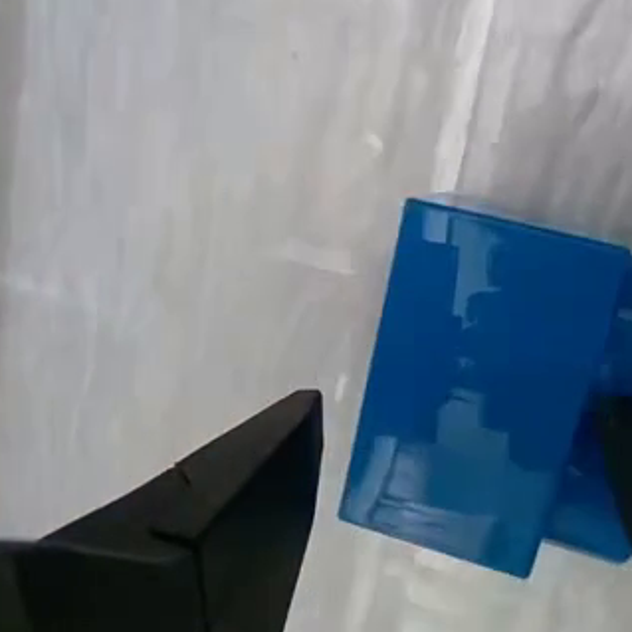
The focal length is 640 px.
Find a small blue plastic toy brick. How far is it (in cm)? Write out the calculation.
Pixel: (533, 321)
Endpoints: (495, 568), (575, 237)
Span in the image = √((575 − 495)² + (568 − 237)²) = 341 px
Actual span ≈ 5.5 cm
Depth = focal length × actual span / span in the image = 640 × 5.5 / 341 = 10.3 cm
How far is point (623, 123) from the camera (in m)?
0.130
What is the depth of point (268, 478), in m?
0.080
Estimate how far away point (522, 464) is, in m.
0.100
